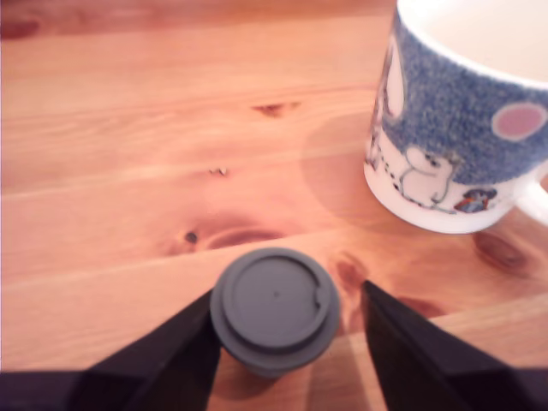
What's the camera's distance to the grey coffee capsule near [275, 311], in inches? Maybe 4.1 inches.
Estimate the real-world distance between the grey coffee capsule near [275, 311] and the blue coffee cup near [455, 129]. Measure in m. Just about 0.084 metres.
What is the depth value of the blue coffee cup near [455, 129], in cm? Roughly 12.9 centimetres.
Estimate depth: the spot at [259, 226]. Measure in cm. Looks like 17.0 centimetres.
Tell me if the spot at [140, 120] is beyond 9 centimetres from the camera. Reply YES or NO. YES
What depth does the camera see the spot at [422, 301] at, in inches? Looks like 6.0 inches.
